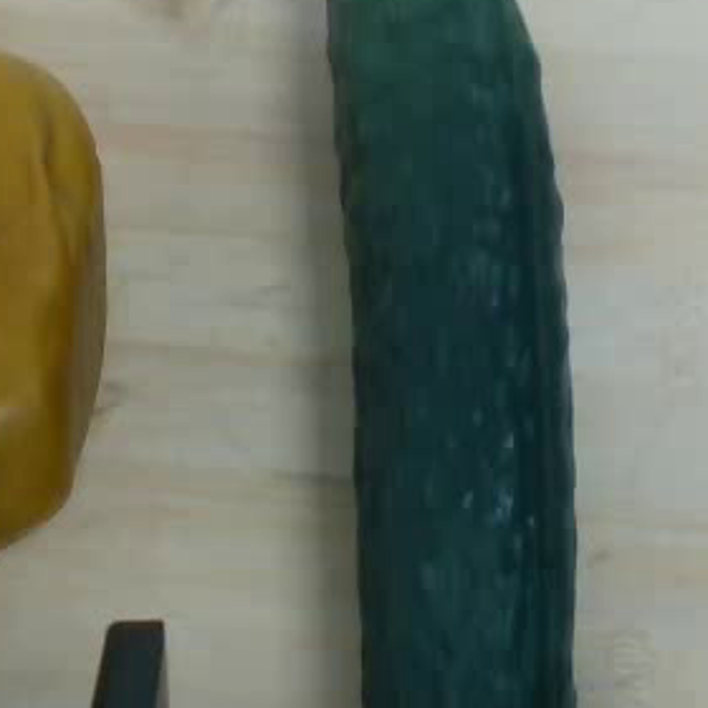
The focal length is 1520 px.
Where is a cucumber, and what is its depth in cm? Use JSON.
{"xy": [448, 198], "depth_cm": 26.2}
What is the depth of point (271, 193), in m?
0.305
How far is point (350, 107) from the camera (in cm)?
27.7
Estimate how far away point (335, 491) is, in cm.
28.7
